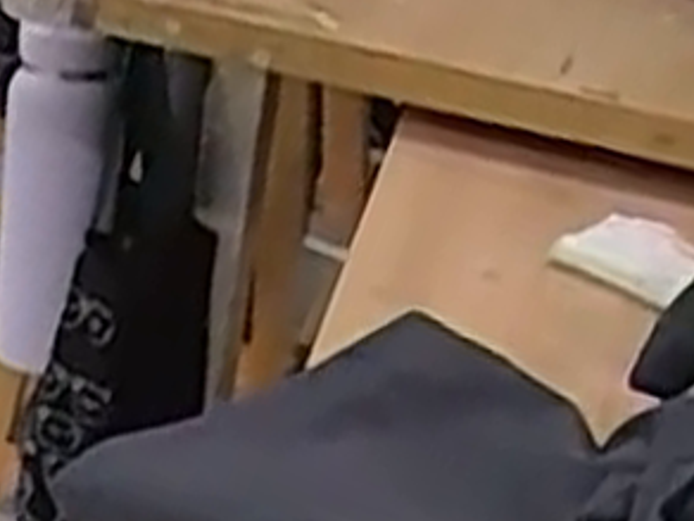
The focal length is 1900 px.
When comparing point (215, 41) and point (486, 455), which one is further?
point (215, 41)

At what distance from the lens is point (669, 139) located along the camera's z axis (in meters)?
0.997

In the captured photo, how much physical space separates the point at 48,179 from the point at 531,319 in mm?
496

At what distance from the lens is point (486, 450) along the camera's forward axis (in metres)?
0.715

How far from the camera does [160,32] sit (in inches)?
41.73

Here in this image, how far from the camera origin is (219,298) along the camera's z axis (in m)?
1.400

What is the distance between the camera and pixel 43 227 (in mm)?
1338

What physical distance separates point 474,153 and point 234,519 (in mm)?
407

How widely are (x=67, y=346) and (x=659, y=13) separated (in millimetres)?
450

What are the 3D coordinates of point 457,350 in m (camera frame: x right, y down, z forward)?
(0.045, 0.037, 0.774)

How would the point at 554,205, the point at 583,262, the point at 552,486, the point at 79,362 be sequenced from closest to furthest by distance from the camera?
the point at 552,486 < the point at 583,262 < the point at 554,205 < the point at 79,362

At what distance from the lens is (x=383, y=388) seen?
75.2 centimetres

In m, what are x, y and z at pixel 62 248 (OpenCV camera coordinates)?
(-0.203, -0.008, 1.353)

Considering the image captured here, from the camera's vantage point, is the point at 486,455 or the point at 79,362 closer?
the point at 486,455

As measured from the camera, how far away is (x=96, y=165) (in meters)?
1.326

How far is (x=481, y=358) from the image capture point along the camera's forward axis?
76.3 cm

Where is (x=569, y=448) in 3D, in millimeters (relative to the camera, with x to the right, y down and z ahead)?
(82, 70, 710)

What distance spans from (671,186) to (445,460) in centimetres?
32.5

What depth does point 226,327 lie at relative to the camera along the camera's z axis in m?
1.458

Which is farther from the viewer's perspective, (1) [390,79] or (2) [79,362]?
(2) [79,362]

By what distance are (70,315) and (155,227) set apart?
96mm

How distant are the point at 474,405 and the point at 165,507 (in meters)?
0.133

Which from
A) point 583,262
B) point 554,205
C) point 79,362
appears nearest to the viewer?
point 583,262
